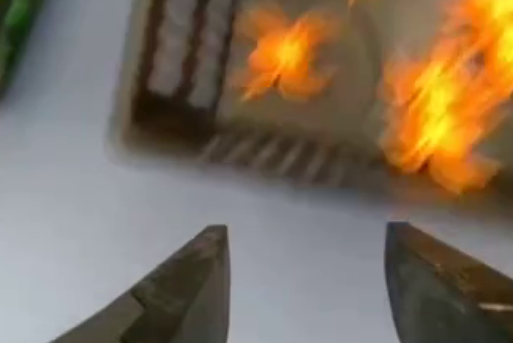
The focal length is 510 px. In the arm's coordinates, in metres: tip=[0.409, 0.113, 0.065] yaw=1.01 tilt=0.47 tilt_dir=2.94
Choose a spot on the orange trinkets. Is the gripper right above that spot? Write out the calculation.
Orange trinkets: at (494, 35)
Going straight down, the gripper lands at: (320, 238)
Gap right in the picture ≈ 0.055 m
Gap up in the picture ≈ 0.063 m
Picture right, in the arm's axes = (cos(yaw), sin(yaw)) = (cos(1.01), sin(1.01)) = (0.532, 0.847)
Picture up, in the arm's axes = (-sin(yaw), cos(yaw)) = (-0.847, 0.532)
Move = gap right * picture right + gap up * picture up = 0.055 * (0.532, 0.847) + 0.063 * (-0.847, 0.532) = (-0.024, 0.080) m
New position = tip + move = (0.409, 0.113) + (-0.024, 0.080) = (0.385, 0.193) m
Distance to move = sqrt((-0.024)^2 + 0.080^2) = 0.084 m
Lined up (within 0.02 m)? 0.084 >= 0.02, so no
